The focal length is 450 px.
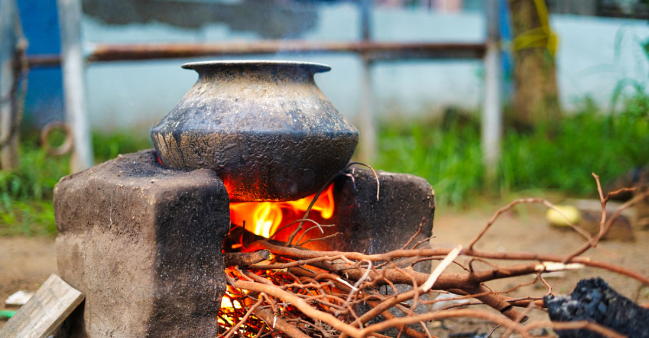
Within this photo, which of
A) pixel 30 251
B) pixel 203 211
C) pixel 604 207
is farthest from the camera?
pixel 30 251

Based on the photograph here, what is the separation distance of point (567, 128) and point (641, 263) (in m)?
2.51

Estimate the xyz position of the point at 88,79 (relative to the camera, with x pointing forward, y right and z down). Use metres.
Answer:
(4.79, -2.49, -0.95)

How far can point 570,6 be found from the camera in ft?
18.3

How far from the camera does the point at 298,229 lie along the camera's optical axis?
168 centimetres

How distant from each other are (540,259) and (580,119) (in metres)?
5.08

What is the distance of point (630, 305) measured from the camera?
4.01ft

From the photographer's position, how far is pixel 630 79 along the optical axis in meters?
4.00

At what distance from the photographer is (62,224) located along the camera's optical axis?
5.99 ft

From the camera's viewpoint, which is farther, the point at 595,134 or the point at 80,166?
the point at 595,134

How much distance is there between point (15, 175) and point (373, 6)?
3849mm

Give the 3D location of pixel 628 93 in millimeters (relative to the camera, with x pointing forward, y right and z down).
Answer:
(4766, 3199, -792)

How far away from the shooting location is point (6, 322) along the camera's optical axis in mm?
1895

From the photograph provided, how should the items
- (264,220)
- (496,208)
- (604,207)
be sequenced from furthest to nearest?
(496,208) > (264,220) > (604,207)

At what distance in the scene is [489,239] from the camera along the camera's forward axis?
353cm

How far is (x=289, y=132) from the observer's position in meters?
1.53

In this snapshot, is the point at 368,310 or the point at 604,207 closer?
the point at 604,207

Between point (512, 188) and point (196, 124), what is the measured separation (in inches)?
154

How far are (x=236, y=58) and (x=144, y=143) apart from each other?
1.36 meters

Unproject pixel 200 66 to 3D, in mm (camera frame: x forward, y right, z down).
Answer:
(1686, -462, -381)

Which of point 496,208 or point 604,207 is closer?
point 604,207

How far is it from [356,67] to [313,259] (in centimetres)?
457

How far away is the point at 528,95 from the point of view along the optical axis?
5285 millimetres
